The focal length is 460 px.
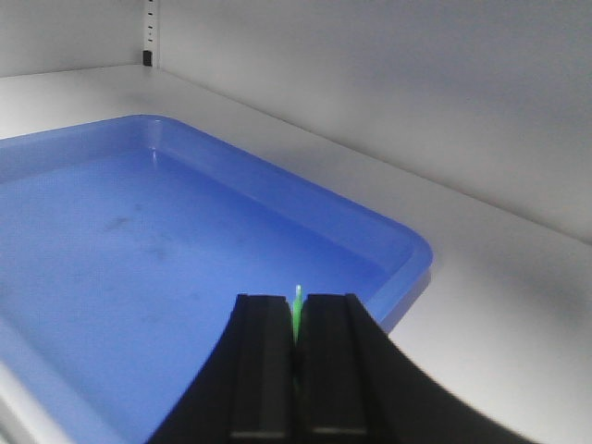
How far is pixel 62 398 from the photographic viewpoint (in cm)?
18.9

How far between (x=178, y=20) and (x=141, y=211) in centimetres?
44.0

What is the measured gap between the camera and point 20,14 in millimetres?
589

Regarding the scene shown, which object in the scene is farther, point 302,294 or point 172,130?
point 172,130

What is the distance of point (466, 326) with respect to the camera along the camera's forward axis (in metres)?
0.310

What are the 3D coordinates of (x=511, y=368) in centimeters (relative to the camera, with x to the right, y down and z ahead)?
(13.4, 10.0, 28.5)

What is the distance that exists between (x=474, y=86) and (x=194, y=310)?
0.365 meters

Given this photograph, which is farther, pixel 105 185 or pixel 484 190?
pixel 484 190

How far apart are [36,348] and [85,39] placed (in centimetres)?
55.9

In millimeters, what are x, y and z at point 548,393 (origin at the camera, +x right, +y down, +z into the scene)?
(150, 110, 272)

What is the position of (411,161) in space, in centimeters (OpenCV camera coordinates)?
(13.9, -5.2, 54.1)

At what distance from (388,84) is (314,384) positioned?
48.7 centimetres

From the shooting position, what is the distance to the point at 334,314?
11.2cm

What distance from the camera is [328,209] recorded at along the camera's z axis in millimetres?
377

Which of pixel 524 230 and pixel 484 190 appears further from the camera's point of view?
pixel 484 190

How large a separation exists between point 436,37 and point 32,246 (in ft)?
1.375

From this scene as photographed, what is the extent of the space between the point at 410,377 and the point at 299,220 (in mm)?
308

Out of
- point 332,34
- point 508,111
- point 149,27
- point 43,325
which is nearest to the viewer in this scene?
point 43,325

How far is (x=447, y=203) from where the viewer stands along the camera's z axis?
476 millimetres

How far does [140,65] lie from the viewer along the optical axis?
0.755 metres

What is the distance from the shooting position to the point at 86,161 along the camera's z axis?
1.378 ft

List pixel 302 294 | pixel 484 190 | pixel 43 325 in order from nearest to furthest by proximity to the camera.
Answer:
pixel 43 325, pixel 302 294, pixel 484 190

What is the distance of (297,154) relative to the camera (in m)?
0.531
